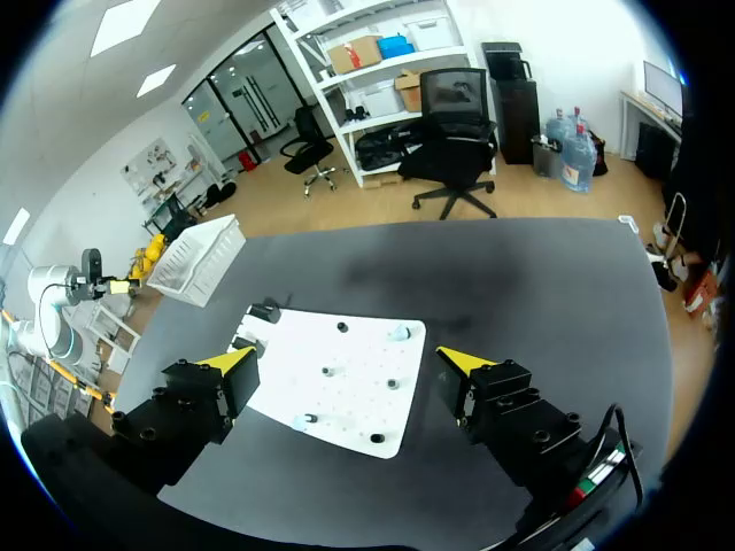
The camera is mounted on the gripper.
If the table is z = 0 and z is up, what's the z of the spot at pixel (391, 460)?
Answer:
0.0 cm
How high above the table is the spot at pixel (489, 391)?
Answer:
16.8 cm
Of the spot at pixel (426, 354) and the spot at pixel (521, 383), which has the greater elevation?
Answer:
the spot at pixel (521, 383)
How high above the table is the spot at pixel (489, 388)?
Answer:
16.8 cm
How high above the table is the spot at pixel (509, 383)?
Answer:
16.6 cm
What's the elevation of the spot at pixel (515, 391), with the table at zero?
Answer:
16.2 cm
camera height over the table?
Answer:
25.5 cm
